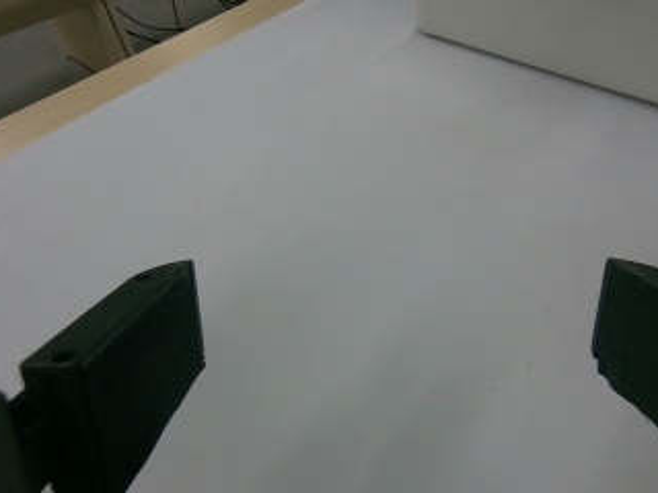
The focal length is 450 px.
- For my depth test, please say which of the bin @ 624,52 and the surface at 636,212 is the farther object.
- The bin @ 624,52 is further away.
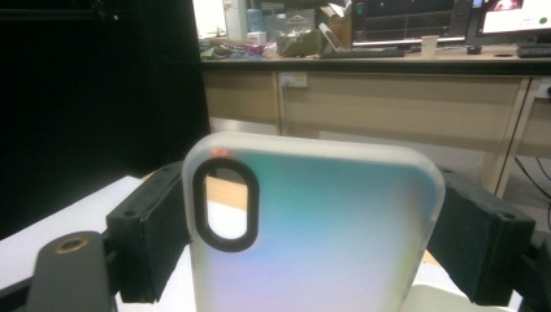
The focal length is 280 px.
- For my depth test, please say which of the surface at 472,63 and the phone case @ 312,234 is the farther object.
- The surface at 472,63 is further away.
